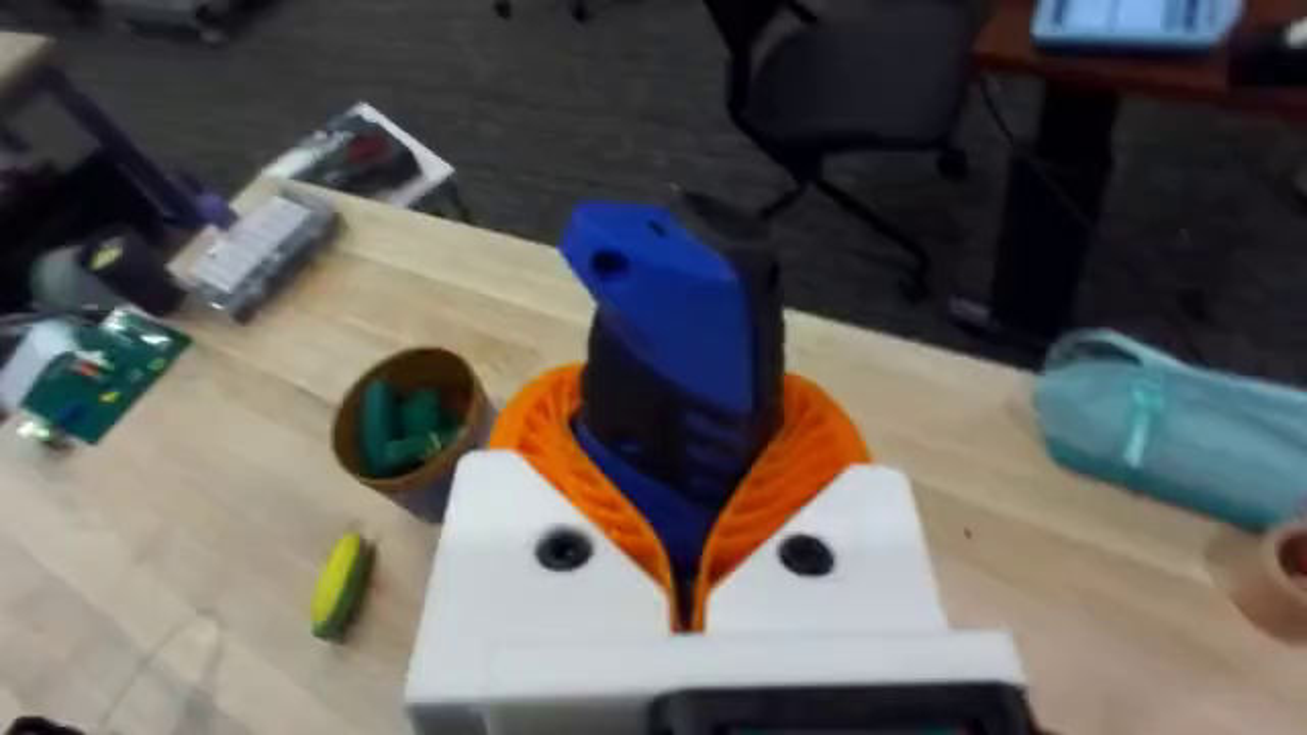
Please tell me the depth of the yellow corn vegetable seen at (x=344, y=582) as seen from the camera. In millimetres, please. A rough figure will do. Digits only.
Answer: 655
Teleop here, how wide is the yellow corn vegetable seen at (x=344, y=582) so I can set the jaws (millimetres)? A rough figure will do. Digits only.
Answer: 42
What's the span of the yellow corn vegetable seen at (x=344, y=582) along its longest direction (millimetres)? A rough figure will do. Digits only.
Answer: 94
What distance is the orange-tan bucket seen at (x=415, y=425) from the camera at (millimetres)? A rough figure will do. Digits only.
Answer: 706
